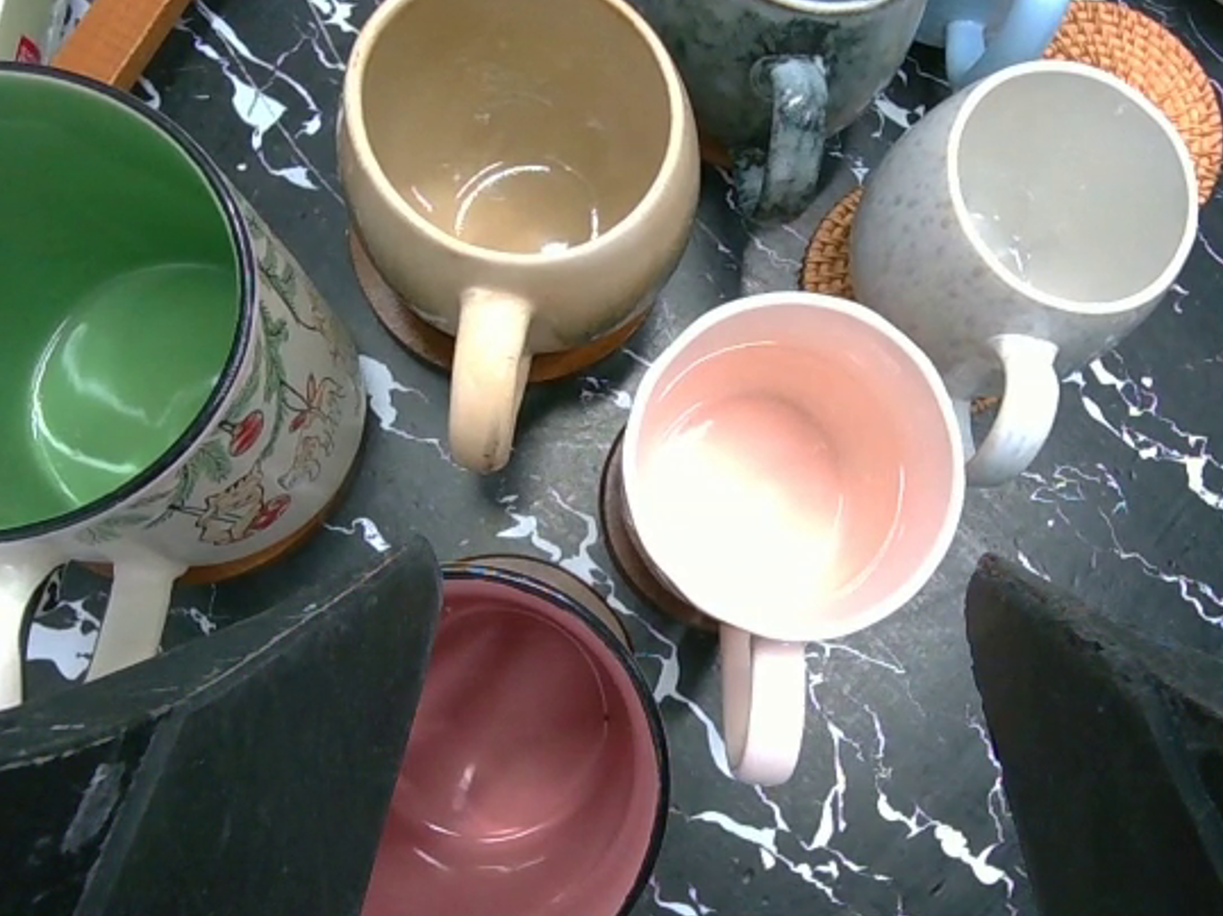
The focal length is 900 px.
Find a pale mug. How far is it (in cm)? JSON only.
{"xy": [1026, 223], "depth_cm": 30.6}
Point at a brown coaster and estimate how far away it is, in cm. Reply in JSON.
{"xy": [430, 353], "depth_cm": 30.0}
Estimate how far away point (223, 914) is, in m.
0.087
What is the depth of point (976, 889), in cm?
31.0
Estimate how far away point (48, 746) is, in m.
0.069
